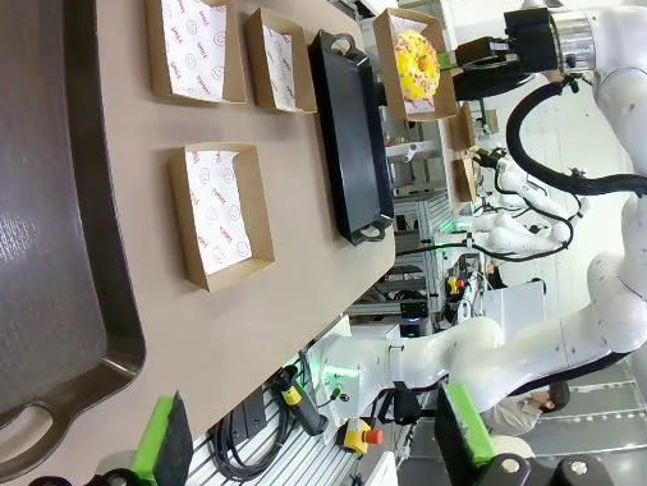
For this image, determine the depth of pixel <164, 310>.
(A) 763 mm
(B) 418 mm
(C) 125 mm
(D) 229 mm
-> B
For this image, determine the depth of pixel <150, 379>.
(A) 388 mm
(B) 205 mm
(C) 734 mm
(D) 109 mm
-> A
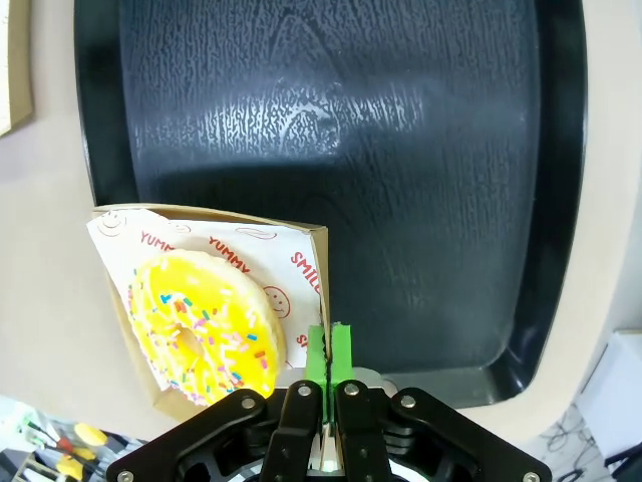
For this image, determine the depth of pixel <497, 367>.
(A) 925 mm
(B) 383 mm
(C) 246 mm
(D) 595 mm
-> C
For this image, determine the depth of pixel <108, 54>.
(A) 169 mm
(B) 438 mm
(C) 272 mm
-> A
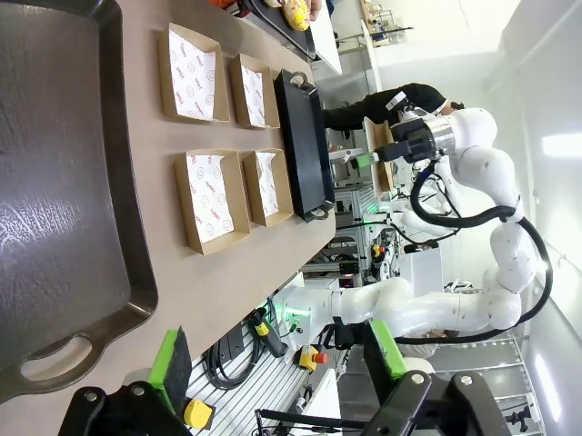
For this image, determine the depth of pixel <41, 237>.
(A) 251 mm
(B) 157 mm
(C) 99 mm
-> A
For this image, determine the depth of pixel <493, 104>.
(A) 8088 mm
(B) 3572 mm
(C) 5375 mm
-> B
